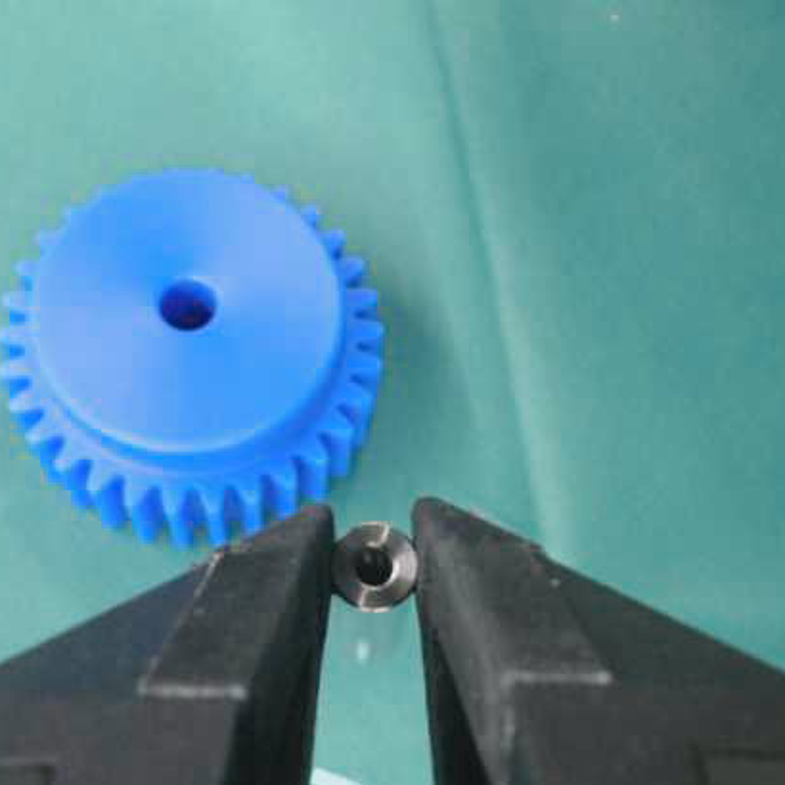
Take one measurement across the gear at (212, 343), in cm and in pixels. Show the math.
Real span ≈ 8.9 cm
Opposite edges: (25, 438), (364, 268)
Apparent span = √((364 − 25)² + (438 − 268)²) = 379 px
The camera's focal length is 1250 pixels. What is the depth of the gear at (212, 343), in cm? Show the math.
Depth = focal length × real span ÷ apparent span = 1250 × 8.9 ÷ 379 = 29.4 cm
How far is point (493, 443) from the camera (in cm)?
31.8
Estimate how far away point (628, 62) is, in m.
0.356
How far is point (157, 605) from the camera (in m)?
0.111
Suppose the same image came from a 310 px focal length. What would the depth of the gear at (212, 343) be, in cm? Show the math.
Depth = focal length × real span ÷ apparent span = 310 × 8.9 ÷ 379 = 7.3 cm
